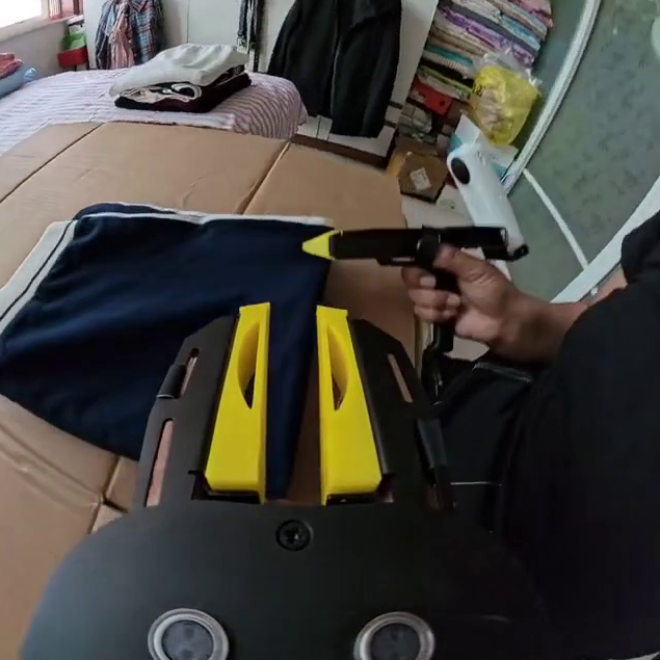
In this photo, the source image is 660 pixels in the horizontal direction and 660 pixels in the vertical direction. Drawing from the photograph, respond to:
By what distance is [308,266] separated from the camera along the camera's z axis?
1.805 ft

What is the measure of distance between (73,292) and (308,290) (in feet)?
1.441

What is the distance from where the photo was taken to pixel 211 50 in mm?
928

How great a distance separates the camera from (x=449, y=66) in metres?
2.023

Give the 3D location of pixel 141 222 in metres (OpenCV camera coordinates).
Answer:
(-0.389, -0.222, 0.500)

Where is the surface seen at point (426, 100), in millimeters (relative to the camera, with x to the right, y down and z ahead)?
(1123, -2388, 2448)

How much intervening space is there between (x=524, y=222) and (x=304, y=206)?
2378 millimetres

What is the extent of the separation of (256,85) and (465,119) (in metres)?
2.222

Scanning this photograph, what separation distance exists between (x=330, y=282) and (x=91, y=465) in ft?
1.699

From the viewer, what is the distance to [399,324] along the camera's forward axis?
22.66 inches

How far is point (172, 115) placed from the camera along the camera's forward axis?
2.958 ft

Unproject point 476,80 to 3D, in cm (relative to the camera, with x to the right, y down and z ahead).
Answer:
(144.4, -220.1, 189.0)

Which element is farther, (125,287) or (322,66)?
(322,66)

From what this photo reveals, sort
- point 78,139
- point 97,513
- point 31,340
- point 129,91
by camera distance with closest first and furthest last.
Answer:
point 97,513 → point 31,340 → point 78,139 → point 129,91

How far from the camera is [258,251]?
1.760 feet

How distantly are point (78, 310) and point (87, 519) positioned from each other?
33.9 centimetres

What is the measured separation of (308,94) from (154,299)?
276.5 cm

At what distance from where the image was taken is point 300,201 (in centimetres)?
69.5

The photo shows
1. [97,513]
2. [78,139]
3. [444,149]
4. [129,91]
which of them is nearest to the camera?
[97,513]

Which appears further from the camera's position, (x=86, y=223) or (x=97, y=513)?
(x=86, y=223)

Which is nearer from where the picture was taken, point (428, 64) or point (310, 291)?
point (310, 291)

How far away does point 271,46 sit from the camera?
1.931m

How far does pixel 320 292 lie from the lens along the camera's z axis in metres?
0.531
